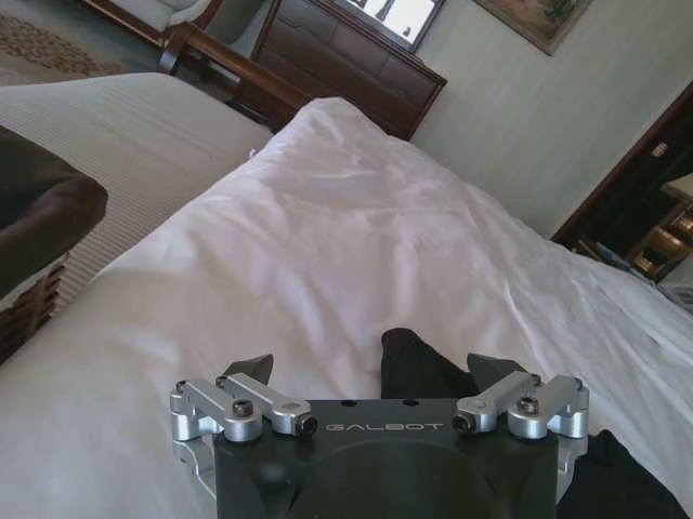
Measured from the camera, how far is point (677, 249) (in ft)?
7.268

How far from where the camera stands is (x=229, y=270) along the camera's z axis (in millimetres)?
340

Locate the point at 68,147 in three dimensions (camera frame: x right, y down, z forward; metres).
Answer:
(-0.460, -0.194, 0.699)

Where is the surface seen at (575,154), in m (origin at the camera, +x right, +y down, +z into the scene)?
(1.741, -0.851, 3.258)

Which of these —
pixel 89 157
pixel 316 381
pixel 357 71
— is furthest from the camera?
pixel 357 71

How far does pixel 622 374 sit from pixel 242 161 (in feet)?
2.983

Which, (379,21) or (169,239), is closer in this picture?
(169,239)

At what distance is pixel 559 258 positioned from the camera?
1.342 meters

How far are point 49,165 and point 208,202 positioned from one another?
0.178m

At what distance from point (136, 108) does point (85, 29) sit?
7.058 ft

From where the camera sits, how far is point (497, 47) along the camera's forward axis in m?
2.979

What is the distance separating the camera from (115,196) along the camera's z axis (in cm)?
66.0

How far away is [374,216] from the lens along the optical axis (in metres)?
0.667

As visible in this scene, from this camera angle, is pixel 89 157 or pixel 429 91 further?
pixel 429 91

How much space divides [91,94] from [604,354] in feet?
3.676

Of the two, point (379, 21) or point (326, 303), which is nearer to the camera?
point (326, 303)

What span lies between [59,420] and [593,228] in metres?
3.782

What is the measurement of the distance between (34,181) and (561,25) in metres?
3.471

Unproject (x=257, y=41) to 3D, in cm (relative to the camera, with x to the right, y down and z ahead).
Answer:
(-55.6, -136.5, 259.7)

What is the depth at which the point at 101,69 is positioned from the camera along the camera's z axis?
2185 millimetres

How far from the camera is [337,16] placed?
2522 mm

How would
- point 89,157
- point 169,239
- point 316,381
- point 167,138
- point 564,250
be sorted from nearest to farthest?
point 316,381, point 169,239, point 89,157, point 167,138, point 564,250

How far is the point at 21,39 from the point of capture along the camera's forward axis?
197.0 cm
